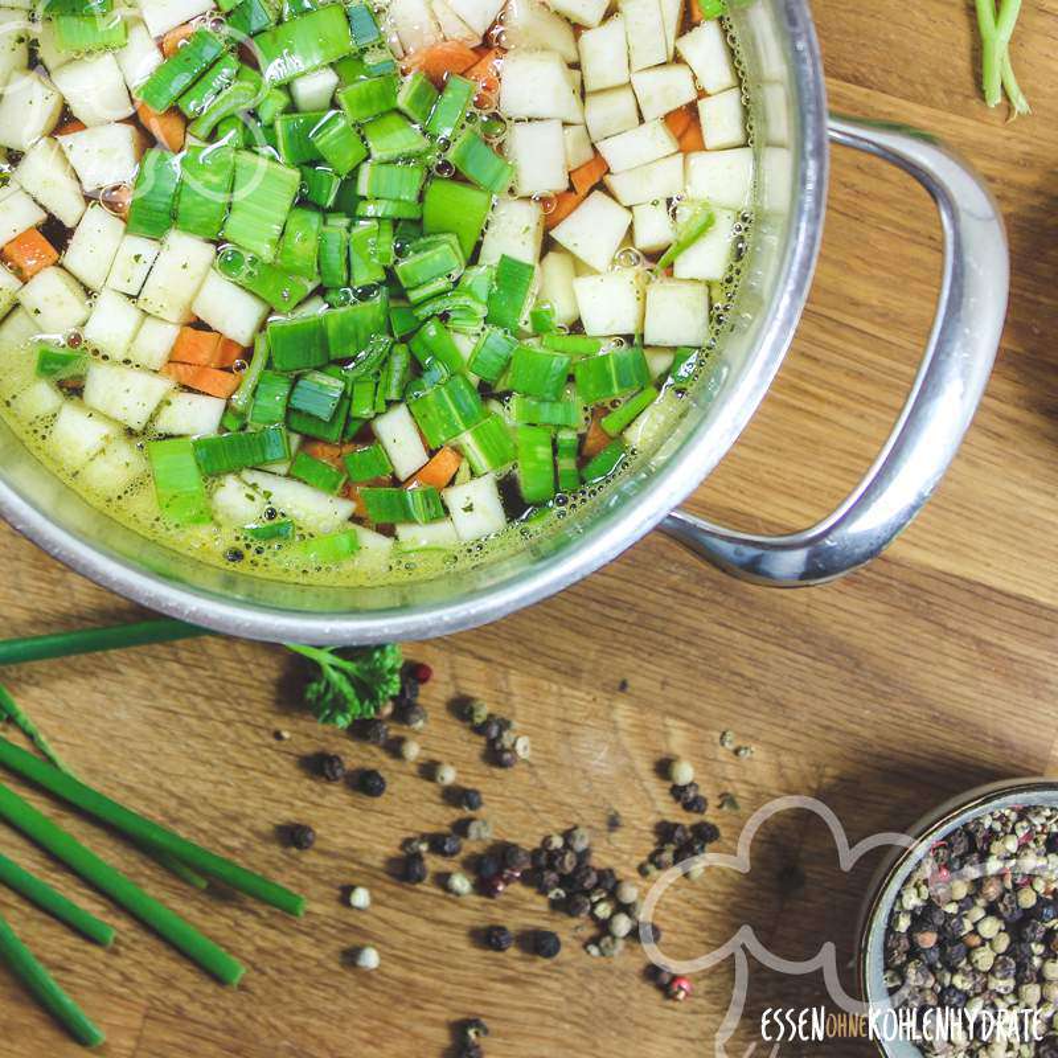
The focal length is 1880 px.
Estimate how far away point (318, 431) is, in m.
0.443
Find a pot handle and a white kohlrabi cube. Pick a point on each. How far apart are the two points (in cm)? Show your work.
Pot handle: pixel (927, 394), depth ≈ 41.1 cm
White kohlrabi cube: pixel (124, 392), depth ≈ 44.0 cm
Difference across the image ≈ 18.2 cm
Depth difference = 44.0 − 41.1 = 2.9 cm
Distance = √(difference across the image² + depth difference²) = √(18.2² + 2.9²) = 18.4 cm
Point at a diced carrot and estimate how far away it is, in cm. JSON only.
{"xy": [203, 378], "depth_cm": 44.2}
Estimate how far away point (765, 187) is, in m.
0.439
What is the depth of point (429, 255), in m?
0.433
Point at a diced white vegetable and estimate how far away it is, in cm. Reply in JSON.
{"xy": [303, 501], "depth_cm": 44.7}
